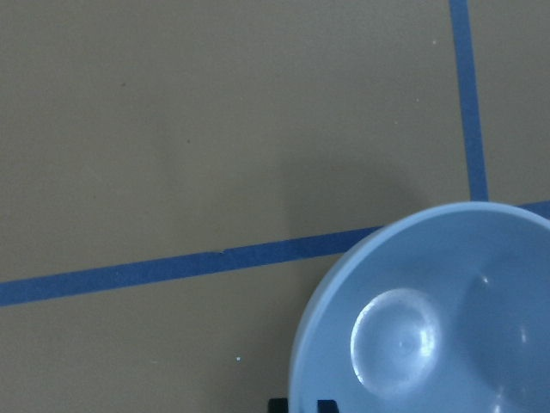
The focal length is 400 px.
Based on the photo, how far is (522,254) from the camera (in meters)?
0.171

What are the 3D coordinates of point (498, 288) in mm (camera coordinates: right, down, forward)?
(101, 36, 180)

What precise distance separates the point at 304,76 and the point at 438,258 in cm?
10.4

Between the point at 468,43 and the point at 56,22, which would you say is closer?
the point at 56,22

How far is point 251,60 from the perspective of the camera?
0.183 meters

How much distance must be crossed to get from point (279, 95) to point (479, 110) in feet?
0.341

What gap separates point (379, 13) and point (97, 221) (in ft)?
0.537

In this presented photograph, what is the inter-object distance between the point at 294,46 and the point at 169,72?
0.059 metres

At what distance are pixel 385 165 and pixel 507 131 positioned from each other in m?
0.070

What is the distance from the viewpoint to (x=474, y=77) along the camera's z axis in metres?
0.203

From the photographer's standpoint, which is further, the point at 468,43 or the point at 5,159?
the point at 468,43

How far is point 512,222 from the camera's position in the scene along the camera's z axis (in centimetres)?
17.0

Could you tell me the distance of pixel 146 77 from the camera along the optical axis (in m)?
0.175

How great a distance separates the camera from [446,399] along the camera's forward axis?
188 mm

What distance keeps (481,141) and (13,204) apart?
22.2cm

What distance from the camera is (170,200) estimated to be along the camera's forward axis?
17.8 centimetres

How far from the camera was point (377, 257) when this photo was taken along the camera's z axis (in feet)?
0.578

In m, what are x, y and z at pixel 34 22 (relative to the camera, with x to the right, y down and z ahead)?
(-0.101, -0.078, 0.167)

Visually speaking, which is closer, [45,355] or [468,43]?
[45,355]

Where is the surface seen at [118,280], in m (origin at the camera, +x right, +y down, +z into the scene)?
(-0.069, 0.032, 0.175)

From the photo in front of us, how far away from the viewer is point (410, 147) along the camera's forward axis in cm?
19.8
